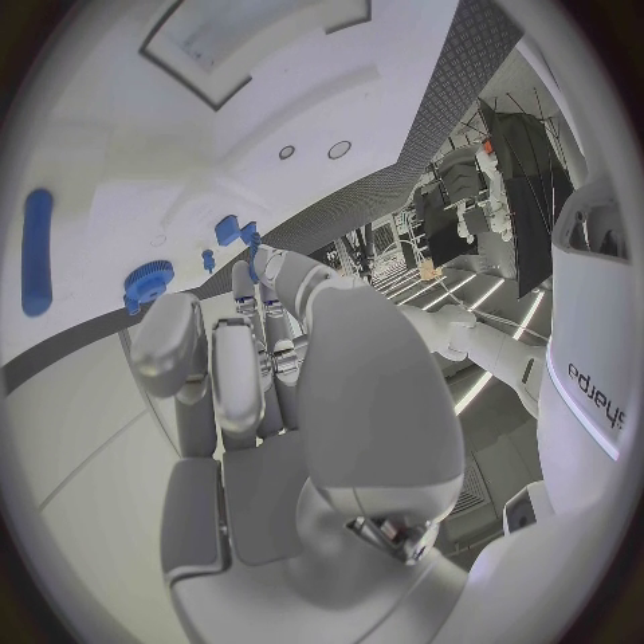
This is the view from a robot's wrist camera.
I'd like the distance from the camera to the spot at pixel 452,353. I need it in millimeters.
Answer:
393 mm.
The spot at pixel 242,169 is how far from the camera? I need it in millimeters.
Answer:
107 mm.
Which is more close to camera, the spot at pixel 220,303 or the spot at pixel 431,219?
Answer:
The spot at pixel 220,303.
